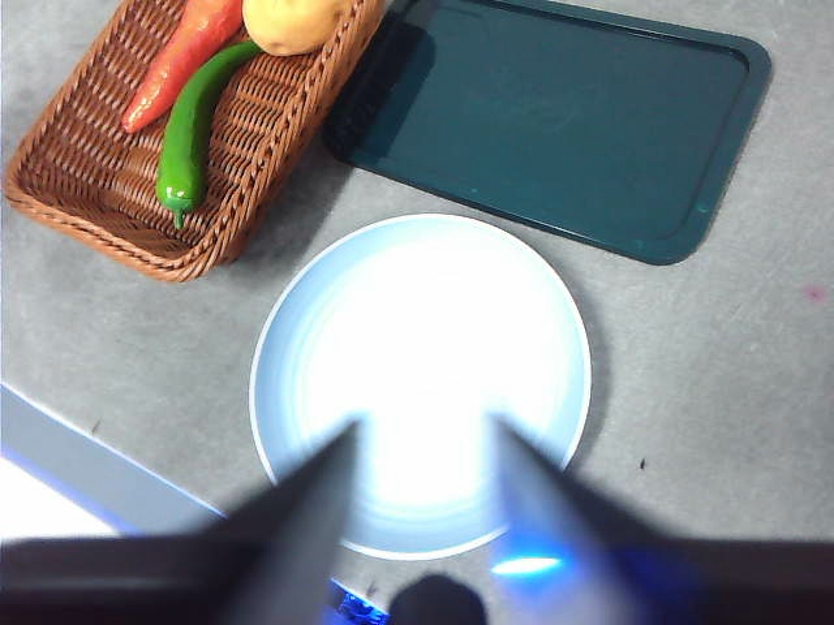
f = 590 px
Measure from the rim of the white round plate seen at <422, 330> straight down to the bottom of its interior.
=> 2.4 cm
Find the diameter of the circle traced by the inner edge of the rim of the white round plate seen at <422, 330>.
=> 19.0 cm
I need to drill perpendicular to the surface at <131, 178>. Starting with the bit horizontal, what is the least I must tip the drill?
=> 84°
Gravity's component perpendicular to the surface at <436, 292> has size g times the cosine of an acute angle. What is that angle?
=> 1°
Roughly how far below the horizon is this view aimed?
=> 67°
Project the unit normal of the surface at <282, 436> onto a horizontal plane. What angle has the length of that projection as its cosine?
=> 46°
